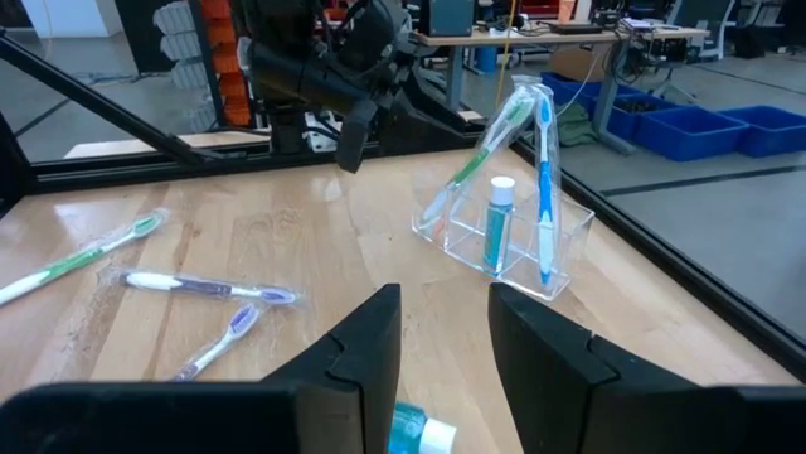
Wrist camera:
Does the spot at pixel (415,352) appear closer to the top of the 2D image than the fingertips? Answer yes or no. No.
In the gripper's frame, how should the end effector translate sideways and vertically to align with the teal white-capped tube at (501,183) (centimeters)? Go 8.0cm to the right and 3.9cm down.
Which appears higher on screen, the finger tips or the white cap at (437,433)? The finger tips are higher in the frame.
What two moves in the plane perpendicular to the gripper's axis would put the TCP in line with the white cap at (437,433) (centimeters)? The gripper should go 1.1cm to the right and 15.8cm down.
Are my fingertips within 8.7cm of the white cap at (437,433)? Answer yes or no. No.
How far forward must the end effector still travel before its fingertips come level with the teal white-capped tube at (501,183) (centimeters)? 27.8cm.
